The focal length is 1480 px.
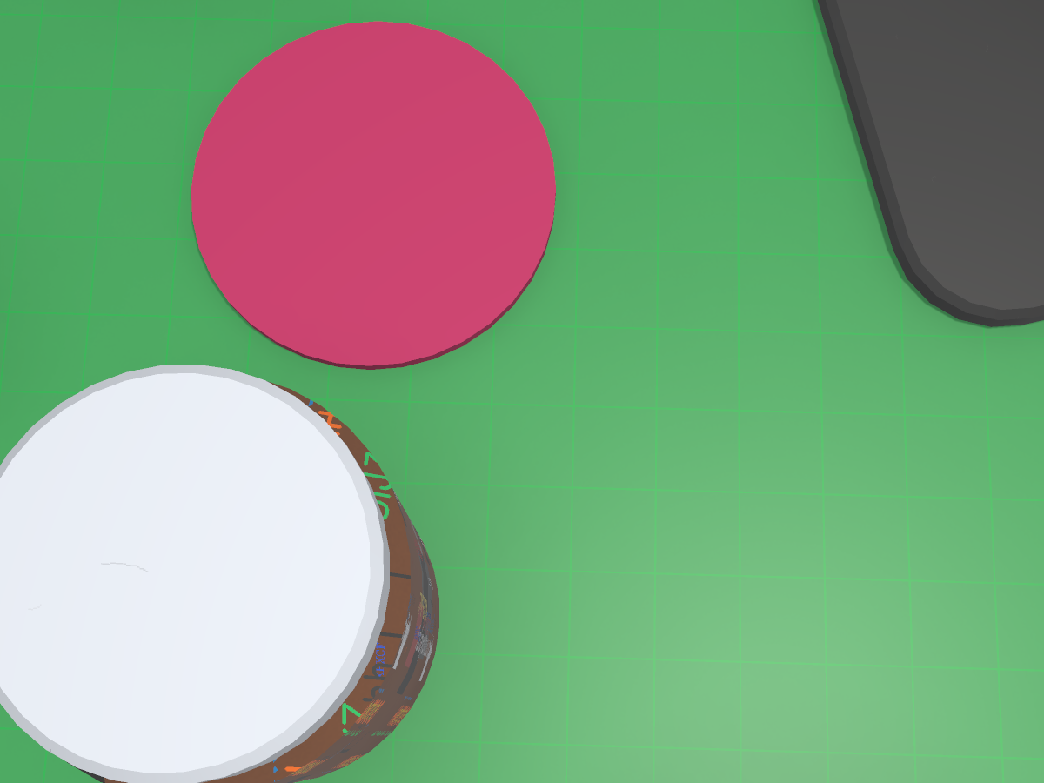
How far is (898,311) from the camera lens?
0.363 metres

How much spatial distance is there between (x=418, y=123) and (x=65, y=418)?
152 millimetres

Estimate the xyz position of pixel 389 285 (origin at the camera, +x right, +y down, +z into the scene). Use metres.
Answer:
(-0.032, -0.026, 0.361)

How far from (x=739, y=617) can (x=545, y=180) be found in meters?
0.116

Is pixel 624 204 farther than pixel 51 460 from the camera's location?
Yes

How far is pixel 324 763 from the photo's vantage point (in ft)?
0.914

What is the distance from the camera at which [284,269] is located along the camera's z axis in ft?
1.189

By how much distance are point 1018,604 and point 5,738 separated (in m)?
0.237

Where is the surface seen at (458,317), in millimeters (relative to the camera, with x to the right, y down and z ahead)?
(-15, -18, 359)

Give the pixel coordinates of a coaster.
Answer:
[373,195]

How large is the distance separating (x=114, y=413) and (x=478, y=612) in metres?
0.126

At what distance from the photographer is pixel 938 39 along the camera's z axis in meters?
0.369

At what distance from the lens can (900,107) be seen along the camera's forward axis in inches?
14.36

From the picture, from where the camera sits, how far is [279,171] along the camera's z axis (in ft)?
1.208

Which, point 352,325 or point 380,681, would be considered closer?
point 380,681

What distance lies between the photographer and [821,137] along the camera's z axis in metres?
0.374

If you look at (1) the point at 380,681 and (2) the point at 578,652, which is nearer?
(1) the point at 380,681

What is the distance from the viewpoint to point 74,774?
0.340 metres
